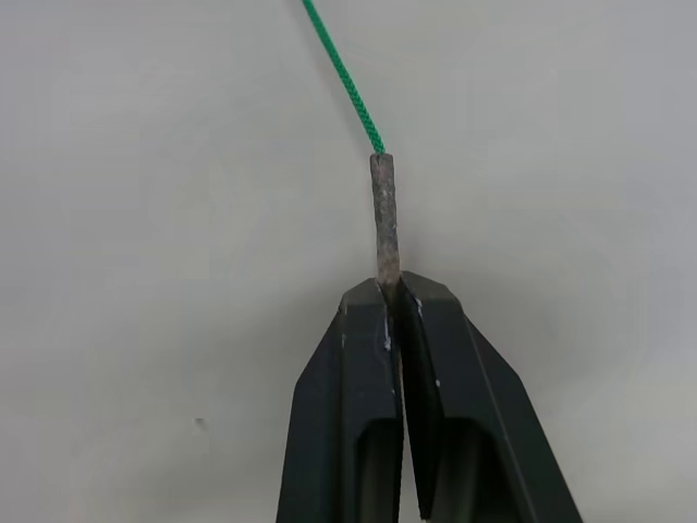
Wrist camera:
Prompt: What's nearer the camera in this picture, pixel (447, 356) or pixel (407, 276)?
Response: pixel (447, 356)

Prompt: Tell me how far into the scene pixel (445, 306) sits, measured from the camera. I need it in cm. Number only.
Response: 7.5

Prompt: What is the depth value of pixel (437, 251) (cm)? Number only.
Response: 10.0

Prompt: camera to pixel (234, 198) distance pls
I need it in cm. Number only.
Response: 10.2

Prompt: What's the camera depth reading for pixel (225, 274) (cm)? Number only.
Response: 10.0

